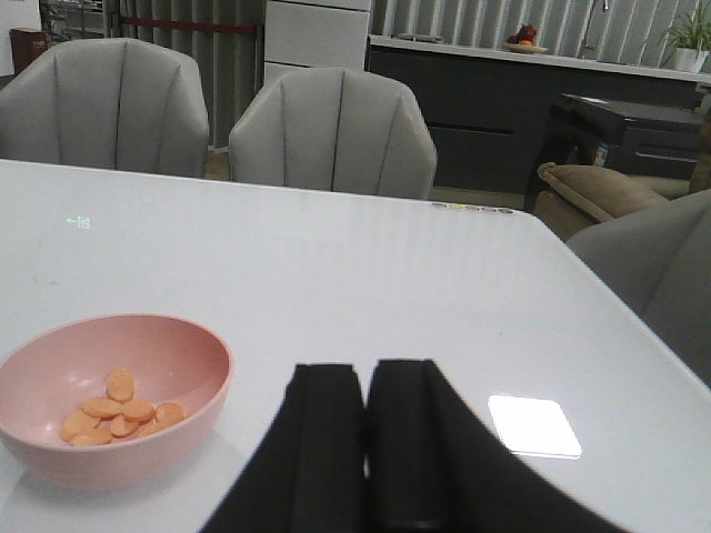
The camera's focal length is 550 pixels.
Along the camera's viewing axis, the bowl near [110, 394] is 378 mm out.
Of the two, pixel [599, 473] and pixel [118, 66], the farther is pixel [118, 66].
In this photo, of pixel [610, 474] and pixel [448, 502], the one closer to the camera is pixel [448, 502].
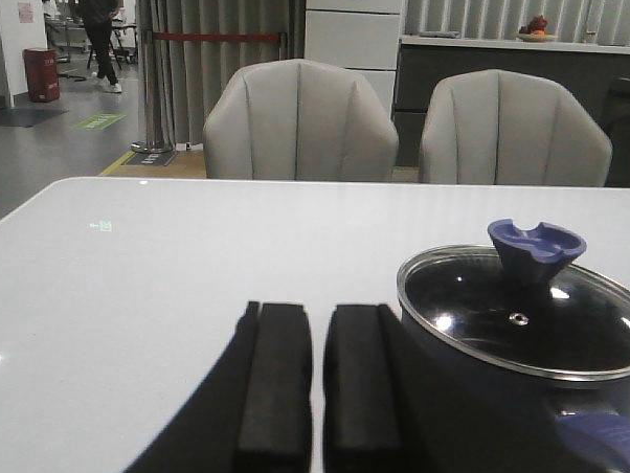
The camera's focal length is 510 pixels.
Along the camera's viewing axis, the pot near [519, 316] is 323 mm out.
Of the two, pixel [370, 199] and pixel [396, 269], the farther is pixel [370, 199].
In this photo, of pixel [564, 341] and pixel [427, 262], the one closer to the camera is pixel [564, 341].
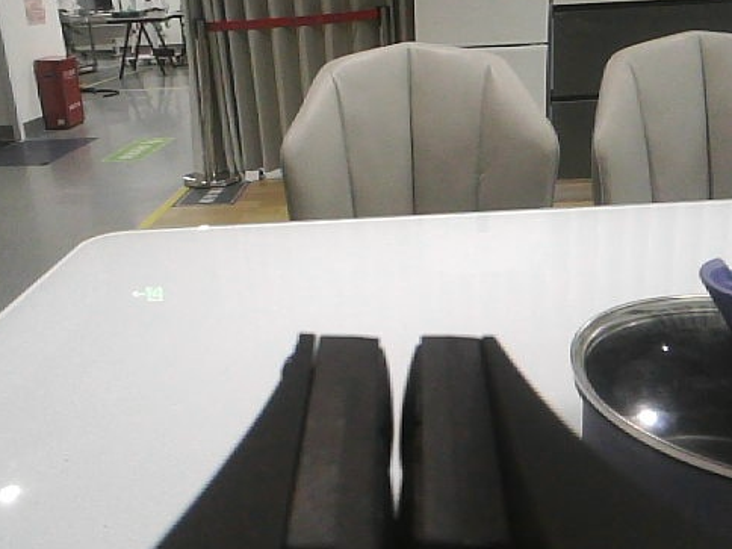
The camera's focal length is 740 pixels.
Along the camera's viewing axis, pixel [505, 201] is 1294 mm out.
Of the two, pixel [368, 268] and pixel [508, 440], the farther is pixel [368, 268].
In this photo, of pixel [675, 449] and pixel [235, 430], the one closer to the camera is pixel [675, 449].
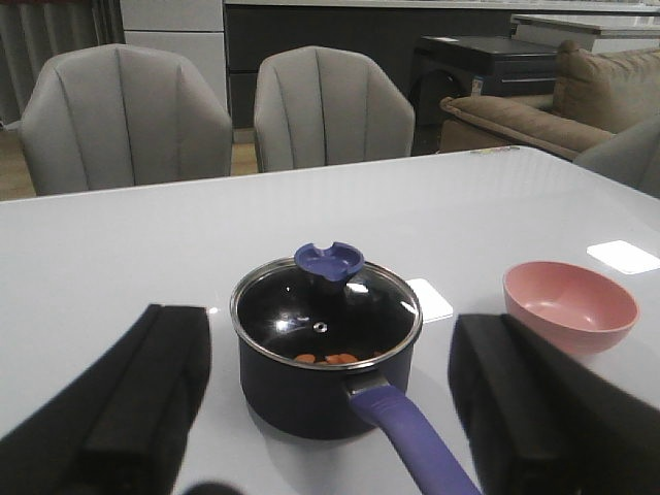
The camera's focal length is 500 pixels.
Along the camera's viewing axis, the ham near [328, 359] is 400 mm out.
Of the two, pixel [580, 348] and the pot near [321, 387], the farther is pixel [580, 348].
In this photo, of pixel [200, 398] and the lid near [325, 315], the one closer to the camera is pixel [200, 398].
